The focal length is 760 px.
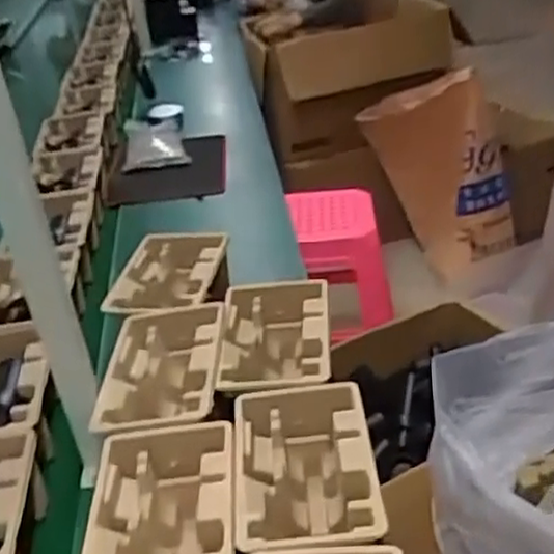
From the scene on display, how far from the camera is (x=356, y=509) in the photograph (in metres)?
0.721

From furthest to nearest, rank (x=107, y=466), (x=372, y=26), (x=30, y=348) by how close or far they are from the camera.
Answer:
1. (x=372, y=26)
2. (x=30, y=348)
3. (x=107, y=466)

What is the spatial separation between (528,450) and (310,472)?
0.469 metres

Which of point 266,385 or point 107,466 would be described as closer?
point 107,466

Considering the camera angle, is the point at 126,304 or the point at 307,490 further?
the point at 126,304

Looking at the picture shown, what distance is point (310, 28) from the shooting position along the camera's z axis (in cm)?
225.6

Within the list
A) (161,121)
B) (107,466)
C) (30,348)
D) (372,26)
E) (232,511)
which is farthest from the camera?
(372,26)

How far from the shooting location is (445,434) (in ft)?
3.818

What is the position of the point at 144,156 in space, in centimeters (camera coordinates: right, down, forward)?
(-28.4, -25.9, 165.3)

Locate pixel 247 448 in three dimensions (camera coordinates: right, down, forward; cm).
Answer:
(-3.2, 18.6, 81.4)

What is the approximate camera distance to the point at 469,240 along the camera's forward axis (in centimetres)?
227.9

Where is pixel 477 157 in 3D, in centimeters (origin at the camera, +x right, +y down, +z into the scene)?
(55.7, -33.2, 211.2)

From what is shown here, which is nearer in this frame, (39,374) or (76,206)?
(39,374)

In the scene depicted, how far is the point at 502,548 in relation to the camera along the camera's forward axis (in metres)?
1.028

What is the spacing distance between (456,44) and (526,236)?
78.6 centimetres

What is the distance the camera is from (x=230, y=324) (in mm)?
1025

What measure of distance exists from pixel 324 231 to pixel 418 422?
567 millimetres

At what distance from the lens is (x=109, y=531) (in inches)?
28.98

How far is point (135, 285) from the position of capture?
112.1 centimetres

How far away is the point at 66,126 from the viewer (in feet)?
5.468

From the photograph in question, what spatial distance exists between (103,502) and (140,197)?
2.919ft

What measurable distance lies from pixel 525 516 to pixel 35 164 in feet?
3.620

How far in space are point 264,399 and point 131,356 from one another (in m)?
0.232
